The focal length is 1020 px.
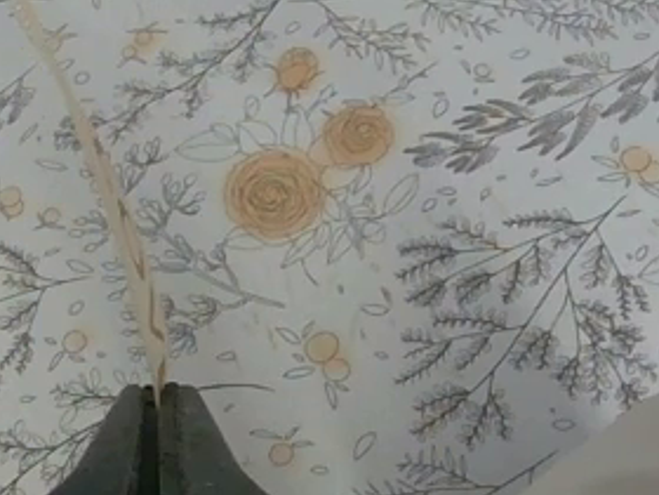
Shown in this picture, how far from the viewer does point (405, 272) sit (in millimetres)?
390

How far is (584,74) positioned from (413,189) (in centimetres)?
8.3

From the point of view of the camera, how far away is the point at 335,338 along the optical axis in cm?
38.0

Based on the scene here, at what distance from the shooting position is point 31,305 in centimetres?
38.5

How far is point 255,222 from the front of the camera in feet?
1.31

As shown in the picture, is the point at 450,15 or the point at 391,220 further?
the point at 450,15

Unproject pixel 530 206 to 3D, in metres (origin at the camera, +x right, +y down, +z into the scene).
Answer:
(0.073, -0.015, 0.400)

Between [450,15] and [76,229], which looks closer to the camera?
[76,229]

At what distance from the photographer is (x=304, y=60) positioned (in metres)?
0.42

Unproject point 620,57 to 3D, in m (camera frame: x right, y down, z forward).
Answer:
(0.111, -0.074, 0.423)

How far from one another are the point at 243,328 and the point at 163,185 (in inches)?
2.71

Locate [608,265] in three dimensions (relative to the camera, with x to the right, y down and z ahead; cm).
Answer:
(9.9, 0.7, 39.1)

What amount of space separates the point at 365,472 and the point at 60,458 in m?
0.11

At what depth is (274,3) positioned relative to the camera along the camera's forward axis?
0.43 m

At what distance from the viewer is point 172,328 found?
15.02 inches

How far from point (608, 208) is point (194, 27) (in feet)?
0.59

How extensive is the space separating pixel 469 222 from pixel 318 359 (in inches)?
3.06

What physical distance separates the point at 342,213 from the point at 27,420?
144 mm

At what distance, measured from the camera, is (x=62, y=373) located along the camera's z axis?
1.229ft

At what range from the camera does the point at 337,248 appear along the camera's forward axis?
0.39 meters
